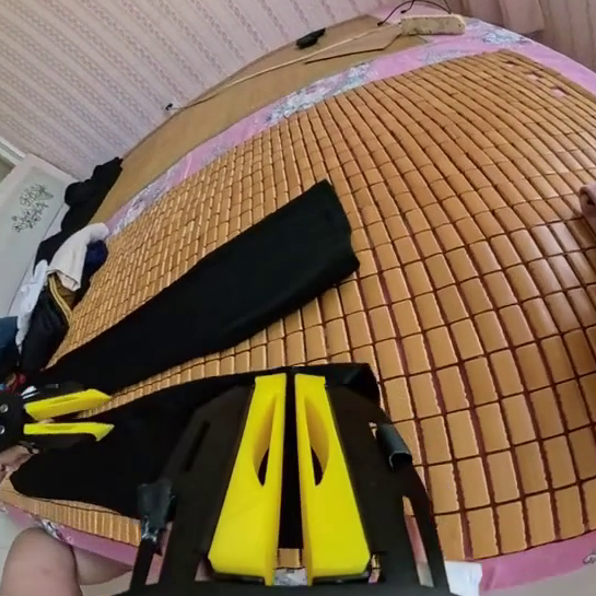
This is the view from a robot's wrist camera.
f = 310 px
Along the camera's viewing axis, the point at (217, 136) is 0.838 meters out.
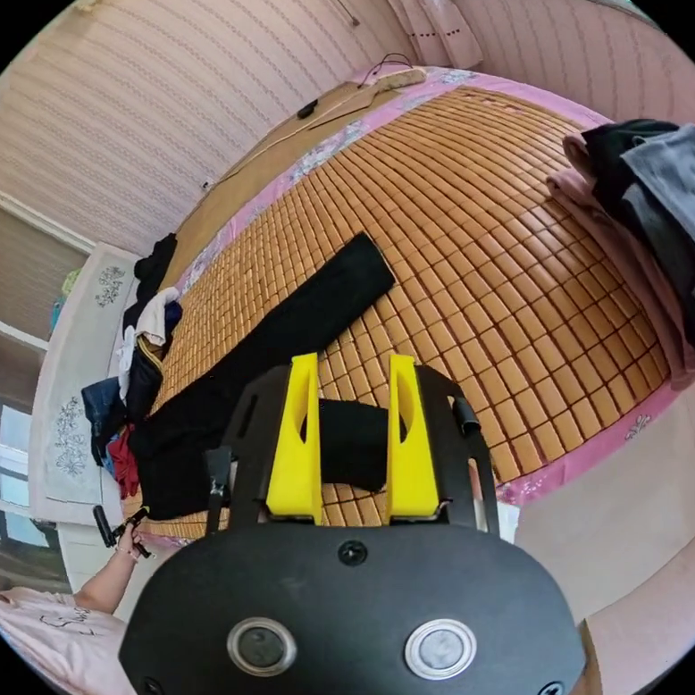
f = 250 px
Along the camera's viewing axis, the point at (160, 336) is 0.681 meters out.
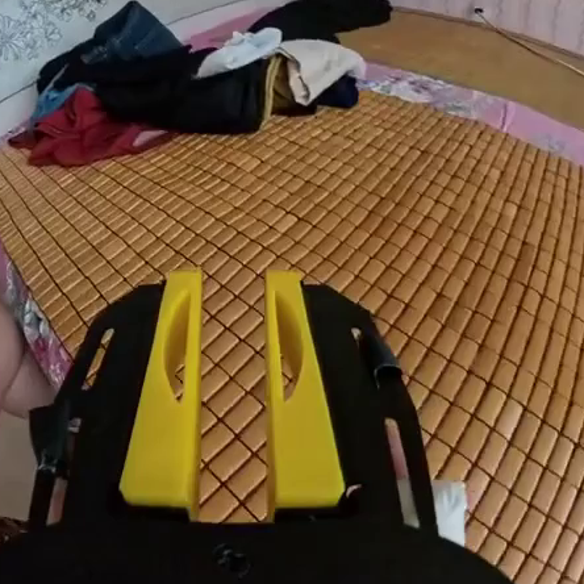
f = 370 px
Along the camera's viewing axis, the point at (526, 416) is 0.293 meters out.
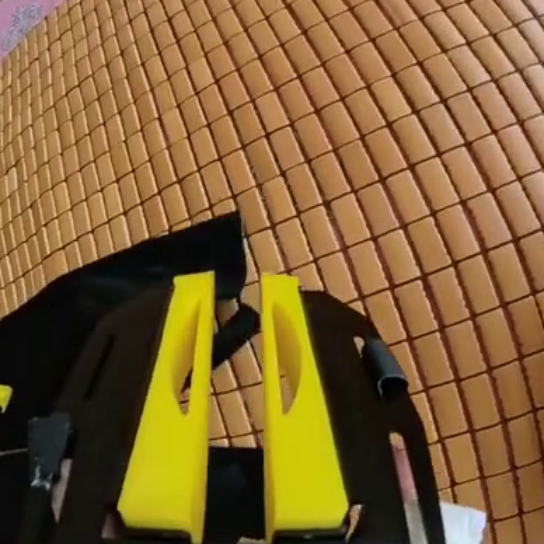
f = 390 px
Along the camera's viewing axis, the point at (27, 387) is 0.389 meters out.
